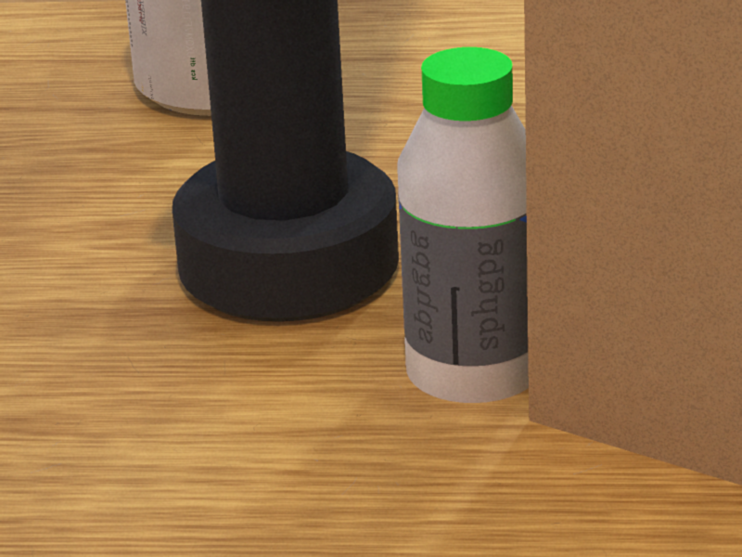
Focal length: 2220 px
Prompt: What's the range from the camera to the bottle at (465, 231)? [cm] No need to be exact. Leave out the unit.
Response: 73

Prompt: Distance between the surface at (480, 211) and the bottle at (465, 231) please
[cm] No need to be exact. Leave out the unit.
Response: 1

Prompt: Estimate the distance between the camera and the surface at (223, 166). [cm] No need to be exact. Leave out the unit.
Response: 82

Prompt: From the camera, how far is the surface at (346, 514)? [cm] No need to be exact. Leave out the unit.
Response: 71

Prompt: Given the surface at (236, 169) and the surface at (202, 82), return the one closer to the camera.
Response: surface at (236, 169)

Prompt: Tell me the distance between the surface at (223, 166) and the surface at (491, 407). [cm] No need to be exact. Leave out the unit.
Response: 14

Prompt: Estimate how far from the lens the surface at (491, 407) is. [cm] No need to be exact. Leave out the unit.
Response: 76

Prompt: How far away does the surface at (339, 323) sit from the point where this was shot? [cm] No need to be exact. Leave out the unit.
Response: 82

